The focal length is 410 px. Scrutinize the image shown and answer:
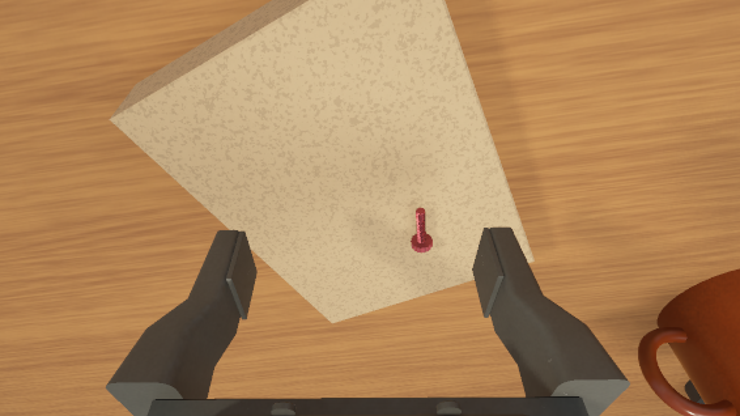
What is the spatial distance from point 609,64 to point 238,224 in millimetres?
165

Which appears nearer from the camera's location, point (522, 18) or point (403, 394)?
point (522, 18)

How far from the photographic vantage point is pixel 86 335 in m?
0.286

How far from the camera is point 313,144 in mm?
152

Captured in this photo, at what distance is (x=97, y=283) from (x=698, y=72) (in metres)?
0.324

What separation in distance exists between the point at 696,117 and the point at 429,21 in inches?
5.51

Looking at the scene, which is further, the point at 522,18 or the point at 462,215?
the point at 462,215

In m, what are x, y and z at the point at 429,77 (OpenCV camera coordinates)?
(0.019, -0.042, 0.136)

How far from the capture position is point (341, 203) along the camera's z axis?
0.567 feet

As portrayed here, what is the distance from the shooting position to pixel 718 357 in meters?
0.252

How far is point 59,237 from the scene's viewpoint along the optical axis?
0.217m

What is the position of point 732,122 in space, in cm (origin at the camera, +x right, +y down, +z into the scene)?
(16.0, -3.8, 18.8)

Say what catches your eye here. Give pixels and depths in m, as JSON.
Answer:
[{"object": "box", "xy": [335, 141], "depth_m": 0.152}, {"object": "mug", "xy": [723, 355], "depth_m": 0.250}, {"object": "bolt", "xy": [421, 238], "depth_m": 0.180}]

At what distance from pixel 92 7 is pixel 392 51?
106 millimetres

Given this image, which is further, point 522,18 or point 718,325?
point 718,325

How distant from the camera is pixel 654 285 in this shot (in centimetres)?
27.4

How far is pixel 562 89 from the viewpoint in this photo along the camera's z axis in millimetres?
173

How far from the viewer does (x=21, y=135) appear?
0.570ft
